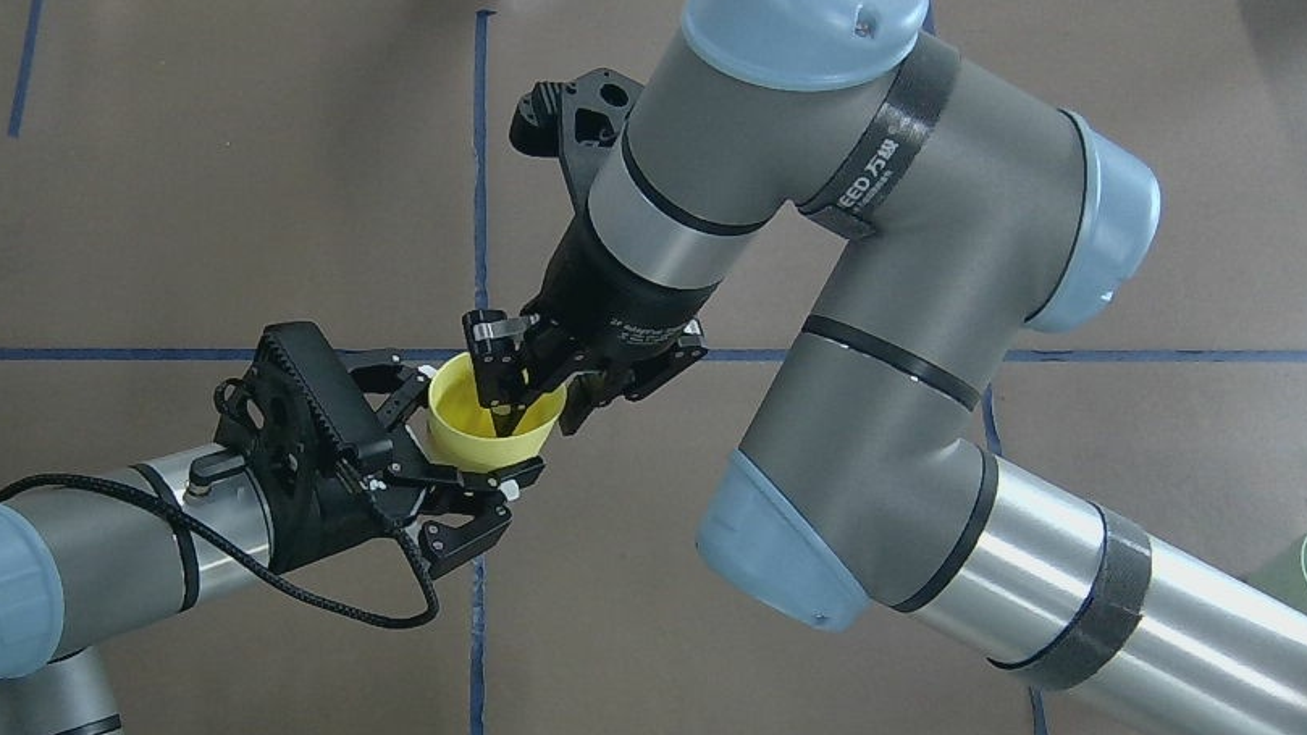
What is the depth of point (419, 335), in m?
0.902
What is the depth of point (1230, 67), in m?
1.005
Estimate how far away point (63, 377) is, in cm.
89.0
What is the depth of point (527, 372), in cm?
61.0
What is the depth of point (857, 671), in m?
0.815
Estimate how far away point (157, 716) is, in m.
0.795
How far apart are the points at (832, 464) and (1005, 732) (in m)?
0.463
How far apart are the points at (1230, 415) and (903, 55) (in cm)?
65.1
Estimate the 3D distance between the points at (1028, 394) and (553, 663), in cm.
43.3
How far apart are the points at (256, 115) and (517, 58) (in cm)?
23.5
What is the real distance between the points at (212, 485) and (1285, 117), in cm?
98.5
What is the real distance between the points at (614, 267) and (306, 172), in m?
0.515
